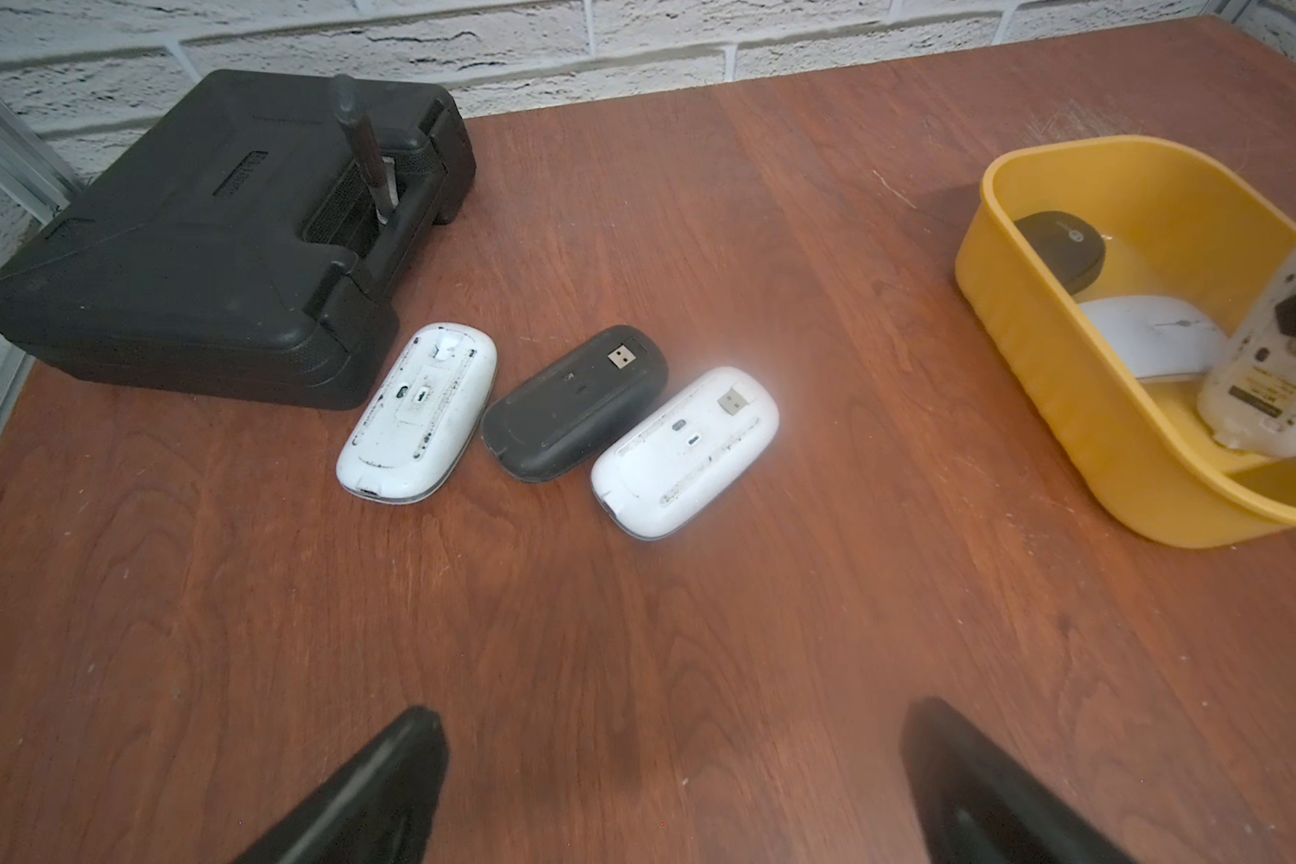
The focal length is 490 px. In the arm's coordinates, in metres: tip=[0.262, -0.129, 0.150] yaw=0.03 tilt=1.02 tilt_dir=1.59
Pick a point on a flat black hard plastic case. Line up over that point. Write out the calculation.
Flat black hard plastic case: pixel (240, 179)
Where the gripper would land: (677, 737)
Error right in the picture ≈ -0.268 m
Error up in the picture ≈ 0.273 m
Picture right, in the arm's axes = (cos(yaw), sin(yaw)) = (cos(0.03), sin(0.03)) = (1.000, 0.030)
Picture up, in the arm's axes = (-sin(yaw), cos(yaw)) = (-0.030, 1.000)
Move = error right × picture right + error up × picture up = -0.268 × (1.000, 0.030) + 0.273 × (-0.030, 1.000) = (-0.276, 0.265) m
Goal = tip + move = (0.262, -0.129) + (-0.276, 0.265) = (-0.014, 0.136) m
Distance to move = √((-0.276)² + 0.265²) = 0.383 m
Already lined up (within 0.02 m)? 0.383 ≥ 0.02, so no
